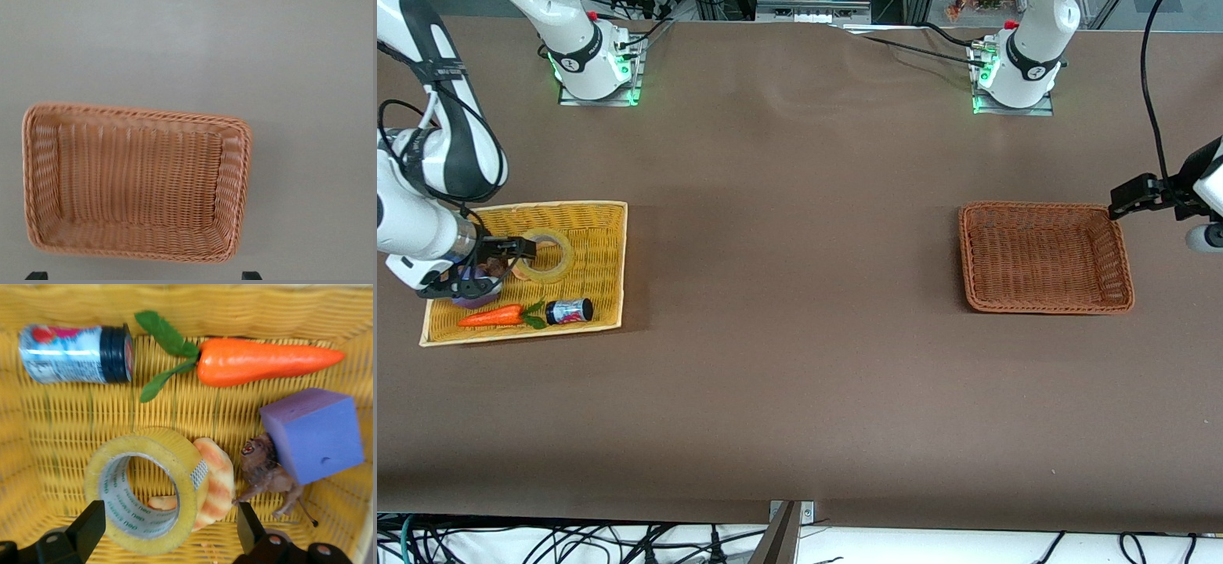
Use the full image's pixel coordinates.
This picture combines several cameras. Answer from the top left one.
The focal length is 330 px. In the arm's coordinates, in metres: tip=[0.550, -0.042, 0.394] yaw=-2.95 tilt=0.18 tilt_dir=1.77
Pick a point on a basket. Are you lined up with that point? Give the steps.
Basket: at (139, 240)
Where the gripper would land: (159, 131)
Gap right in the image ≈ -0.038 m
Gap up in the image ≈ -0.178 m
Image right, in the arm's axes = (cos(yaw), sin(yaw)) = (cos(-2.95), sin(-2.95)) = (-0.982, -0.190)
Image up, in the arm's axes = (-sin(yaw), cos(yaw)) = (0.190, -0.982)
Move = gap right × image right + gap up × image up = -0.038 × (-0.982, -0.190) + (-0.178) × (0.190, -0.982) = (0.003, 0.182) m
Target = tip + move = (0.550, -0.042) + (0.003, 0.182) = (0.553, 0.140) m
Distance to move = √(0.003² + 0.182²) = 0.182 m
Lined up (within 0.02 m)? 0.182 ≥ 0.02, so no
